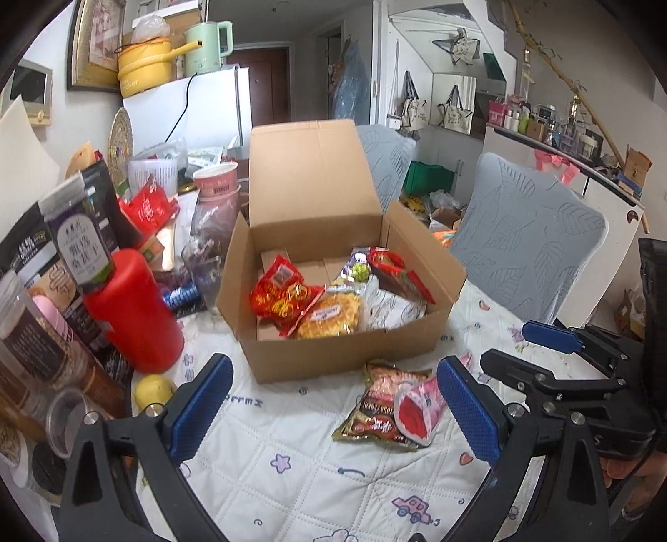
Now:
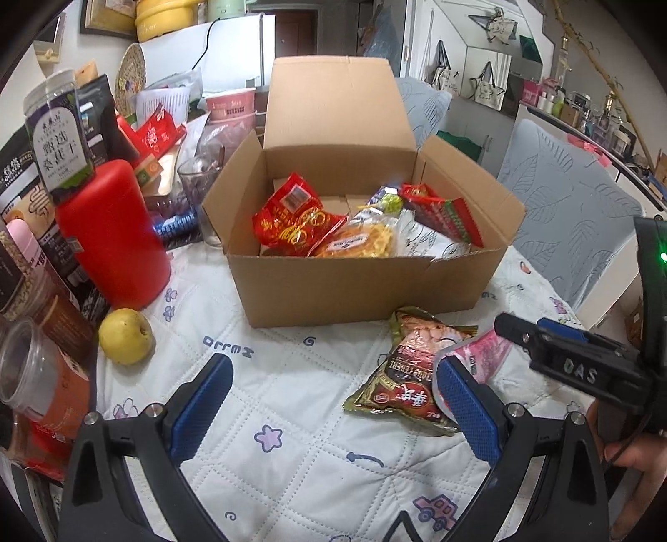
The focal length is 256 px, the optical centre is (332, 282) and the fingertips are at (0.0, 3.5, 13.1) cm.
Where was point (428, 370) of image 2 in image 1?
[391, 406]
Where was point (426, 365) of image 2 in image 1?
[389, 403]
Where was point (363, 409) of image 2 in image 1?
[347, 437]
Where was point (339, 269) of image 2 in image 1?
[319, 344]
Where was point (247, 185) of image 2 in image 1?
[242, 270]
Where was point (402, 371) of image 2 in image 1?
[372, 409]
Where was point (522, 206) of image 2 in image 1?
[463, 271]
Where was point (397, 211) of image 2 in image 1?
[365, 278]
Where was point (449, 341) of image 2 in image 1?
[407, 384]
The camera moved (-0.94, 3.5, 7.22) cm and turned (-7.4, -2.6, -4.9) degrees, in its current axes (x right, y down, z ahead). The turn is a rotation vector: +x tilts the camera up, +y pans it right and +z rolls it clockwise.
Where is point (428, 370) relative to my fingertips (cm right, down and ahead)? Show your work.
In image 1: (391, 406)
Lens distortion: too large to triangulate
Depth ≈ 16.5 cm
Right of the camera ≈ 6.9 cm
Down from the camera ≈ 6.3 cm
Offset = (right, down, depth) - fingertips = (6.9, 6.3, 16.5) - (0.0, 3.5, 13.1) = (6.9, 2.8, 3.4) cm
If I closed now, would that point be between the fingertips? no
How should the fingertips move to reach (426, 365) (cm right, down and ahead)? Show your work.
In image 1: (389, 403)
Lens distortion: large, but it has little effect on this depth
Without the rotation = (389, 403) rotated by (7.4, 2.6, 4.9) degrees = (389, 370)
Shift in x = 389 - 426 = -37 px
Pixels from centre = 389 - 332 = 57 px
Depth = (focal length · move right - pixels from centre · move ahead) / shift = (256 · (-0.94) - 57 · 7.22) / (-37) = (-240.64 - 411.54) / (-37) = -652.18 / (-37) = 17.6 cm
Right of the camera ≈ 7.1 cm
Down from the camera ≈ 6.3 cm
Offset = (right, down, depth) - fingertips = (7.1, 6.3, 17.6) - (0.0, 3.5, 13.1) = (7.1, 2.8, 4.5) cm
If I closed now, would that point be between the fingertips? no
